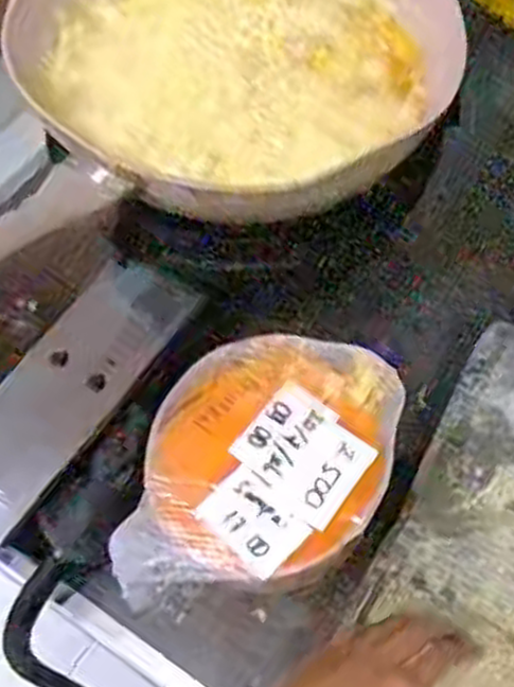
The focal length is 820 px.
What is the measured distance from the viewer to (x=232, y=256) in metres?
0.608

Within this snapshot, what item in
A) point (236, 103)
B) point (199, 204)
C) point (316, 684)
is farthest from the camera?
point (236, 103)

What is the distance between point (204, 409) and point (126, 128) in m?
0.228

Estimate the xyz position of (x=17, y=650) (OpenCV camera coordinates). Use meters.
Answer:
(-0.185, 0.240, 0.642)

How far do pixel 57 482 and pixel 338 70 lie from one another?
0.378m

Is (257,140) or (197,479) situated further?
(257,140)

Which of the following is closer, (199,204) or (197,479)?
(197,479)

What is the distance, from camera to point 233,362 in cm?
51.6

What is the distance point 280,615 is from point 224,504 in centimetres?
19.2

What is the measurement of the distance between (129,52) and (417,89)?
0.214 metres

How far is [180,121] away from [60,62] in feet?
0.355

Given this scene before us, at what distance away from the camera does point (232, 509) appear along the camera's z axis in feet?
1.553

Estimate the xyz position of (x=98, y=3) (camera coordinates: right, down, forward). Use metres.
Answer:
(-0.115, -0.251, 0.661)

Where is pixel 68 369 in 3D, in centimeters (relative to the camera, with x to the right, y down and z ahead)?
(-14.2, 2.2, 64.6)

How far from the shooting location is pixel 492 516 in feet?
1.936

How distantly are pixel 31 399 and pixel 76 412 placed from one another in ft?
0.112

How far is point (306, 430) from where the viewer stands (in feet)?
1.614

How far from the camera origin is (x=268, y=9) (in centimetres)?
67.2

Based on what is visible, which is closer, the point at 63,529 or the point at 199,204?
the point at 199,204

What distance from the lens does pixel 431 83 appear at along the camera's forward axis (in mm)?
606

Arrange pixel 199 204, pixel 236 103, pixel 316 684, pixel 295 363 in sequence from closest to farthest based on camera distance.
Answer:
pixel 316 684 < pixel 295 363 < pixel 199 204 < pixel 236 103

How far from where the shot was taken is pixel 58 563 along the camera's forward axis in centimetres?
62.7

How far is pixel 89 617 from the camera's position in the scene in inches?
25.77
